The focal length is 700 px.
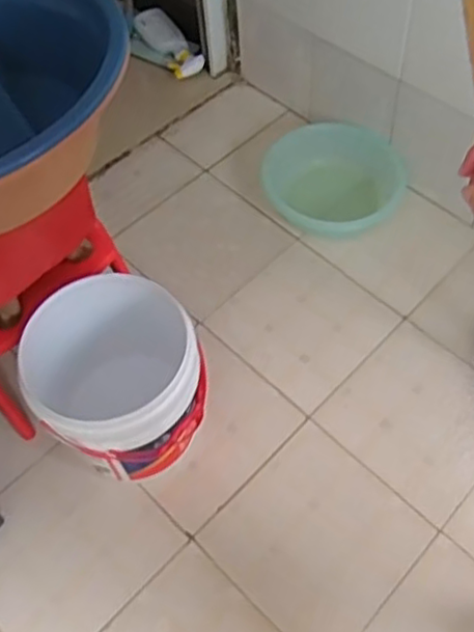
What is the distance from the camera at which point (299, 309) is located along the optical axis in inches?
58.85

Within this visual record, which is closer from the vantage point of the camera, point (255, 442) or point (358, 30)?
point (255, 442)

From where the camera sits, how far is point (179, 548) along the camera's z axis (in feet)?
4.120

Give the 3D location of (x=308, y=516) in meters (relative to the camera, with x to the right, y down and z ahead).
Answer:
(0.128, 0.354, 1.282)

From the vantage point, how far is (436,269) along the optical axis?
58.27 inches

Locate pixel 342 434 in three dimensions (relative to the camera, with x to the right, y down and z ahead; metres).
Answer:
(0.200, 0.222, 1.342)

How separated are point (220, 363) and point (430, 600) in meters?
0.562

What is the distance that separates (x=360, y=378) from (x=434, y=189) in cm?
54.8

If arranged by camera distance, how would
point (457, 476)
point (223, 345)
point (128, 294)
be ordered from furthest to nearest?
point (223, 345) > point (457, 476) > point (128, 294)

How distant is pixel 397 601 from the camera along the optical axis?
3.963ft

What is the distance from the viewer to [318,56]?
1.624 m

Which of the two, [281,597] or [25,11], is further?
[281,597]

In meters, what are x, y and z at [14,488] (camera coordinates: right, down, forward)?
(-0.396, 0.304, 1.311)

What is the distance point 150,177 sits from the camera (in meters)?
1.835

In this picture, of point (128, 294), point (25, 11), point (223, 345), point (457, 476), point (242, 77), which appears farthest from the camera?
point (242, 77)

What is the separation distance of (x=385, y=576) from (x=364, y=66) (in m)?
1.060

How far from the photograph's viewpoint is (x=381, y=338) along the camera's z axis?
144.7 centimetres

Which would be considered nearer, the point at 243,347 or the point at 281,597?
the point at 281,597

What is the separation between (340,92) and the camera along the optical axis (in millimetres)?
1668

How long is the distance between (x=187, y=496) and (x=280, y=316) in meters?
0.414

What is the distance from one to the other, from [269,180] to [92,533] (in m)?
0.837

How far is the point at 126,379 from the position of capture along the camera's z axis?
1211mm

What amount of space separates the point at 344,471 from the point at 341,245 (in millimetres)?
492
